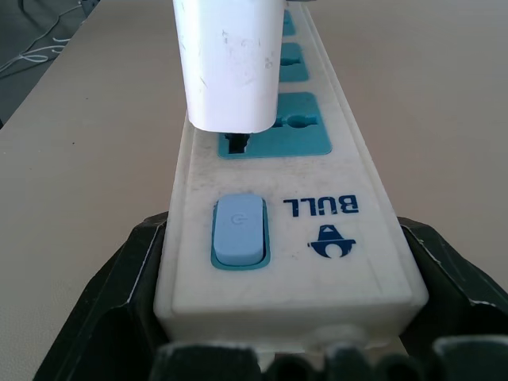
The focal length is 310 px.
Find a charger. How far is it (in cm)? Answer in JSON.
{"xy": [225, 63], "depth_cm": 6.7}
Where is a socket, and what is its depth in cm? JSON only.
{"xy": [294, 135], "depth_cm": 9.2}
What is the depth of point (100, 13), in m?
0.254
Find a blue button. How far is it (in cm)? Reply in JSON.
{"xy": [239, 231], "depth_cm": 6.8}
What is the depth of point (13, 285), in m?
0.106
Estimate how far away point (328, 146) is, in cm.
8.8
